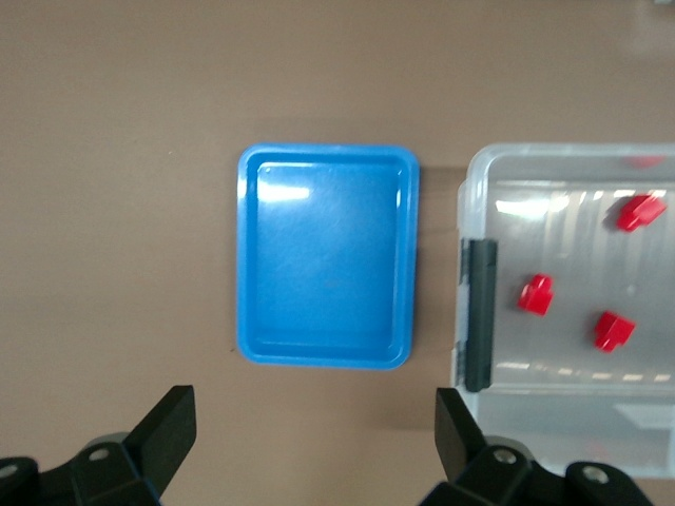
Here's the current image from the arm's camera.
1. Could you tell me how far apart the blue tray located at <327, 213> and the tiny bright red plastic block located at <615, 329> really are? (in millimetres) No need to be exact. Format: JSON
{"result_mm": 461}
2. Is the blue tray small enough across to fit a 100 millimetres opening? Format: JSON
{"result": false}
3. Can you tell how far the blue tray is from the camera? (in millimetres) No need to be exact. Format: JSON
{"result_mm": 628}
